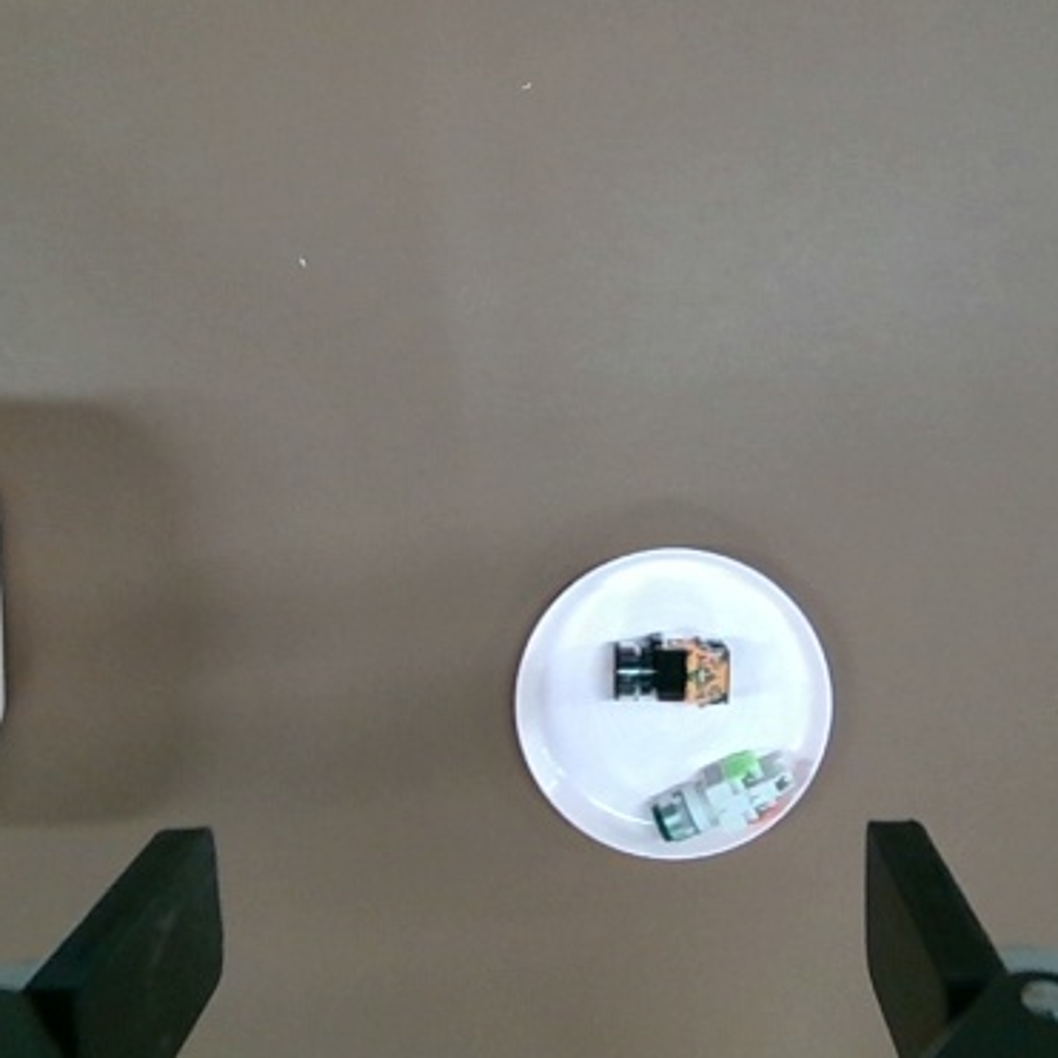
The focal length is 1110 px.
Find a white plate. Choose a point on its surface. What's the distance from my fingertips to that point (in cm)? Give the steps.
Where the fingertips would meet: pixel (541, 848), depth ≈ 16.4 cm
White plate: pixel (597, 754), depth ≈ 66.2 cm
Ahead = object depth − fingertip depth = 66.2 − 16.4 = 49.8 cm
Right of the fingertips ≈ 0.1 cm
Down from the fingertips ≈ 12.5 cm
Straight-line distance = √(ahead² + right² + down²) = √(49.8² + 0.1² + 12.5²) = 51.3 cm
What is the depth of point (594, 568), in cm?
65.9
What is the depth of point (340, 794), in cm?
66.6
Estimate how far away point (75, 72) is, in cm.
65.2
